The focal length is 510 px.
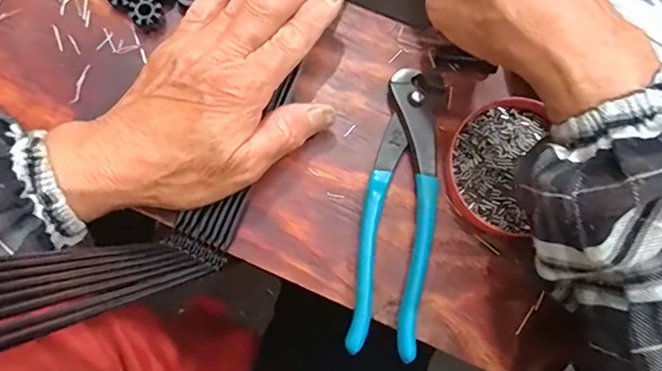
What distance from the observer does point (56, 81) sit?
0.305 m

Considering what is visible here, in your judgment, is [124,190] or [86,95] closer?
[124,190]

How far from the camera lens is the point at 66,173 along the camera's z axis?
9.61 inches

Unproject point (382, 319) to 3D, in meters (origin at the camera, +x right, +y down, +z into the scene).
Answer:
(0.029, 0.075, 0.285)

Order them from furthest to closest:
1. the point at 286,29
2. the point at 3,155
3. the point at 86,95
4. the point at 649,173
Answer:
the point at 86,95 → the point at 286,29 → the point at 3,155 → the point at 649,173

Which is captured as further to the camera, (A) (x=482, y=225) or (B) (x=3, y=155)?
(A) (x=482, y=225)

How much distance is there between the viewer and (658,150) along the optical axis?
175 millimetres

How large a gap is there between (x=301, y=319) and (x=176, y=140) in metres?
0.263

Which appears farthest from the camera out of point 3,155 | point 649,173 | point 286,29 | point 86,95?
point 86,95

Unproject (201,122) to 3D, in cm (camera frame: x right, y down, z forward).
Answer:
(-6.4, -3.1, 25.2)

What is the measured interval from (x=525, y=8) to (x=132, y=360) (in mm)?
487

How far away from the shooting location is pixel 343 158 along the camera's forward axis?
0.302 metres

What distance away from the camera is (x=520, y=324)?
0.286m

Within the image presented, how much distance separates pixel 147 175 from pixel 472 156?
18.1 cm

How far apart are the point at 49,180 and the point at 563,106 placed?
231 mm

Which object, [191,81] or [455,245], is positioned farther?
[455,245]

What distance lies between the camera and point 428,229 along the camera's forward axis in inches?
11.23

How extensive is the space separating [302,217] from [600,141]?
0.529 feet

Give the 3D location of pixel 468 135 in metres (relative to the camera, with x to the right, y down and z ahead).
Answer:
(0.081, -0.029, 0.299)

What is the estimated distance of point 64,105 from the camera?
11.84 inches

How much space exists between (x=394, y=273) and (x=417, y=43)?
5.65 inches

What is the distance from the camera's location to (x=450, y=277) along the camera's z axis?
0.955ft

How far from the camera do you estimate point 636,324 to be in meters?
0.187
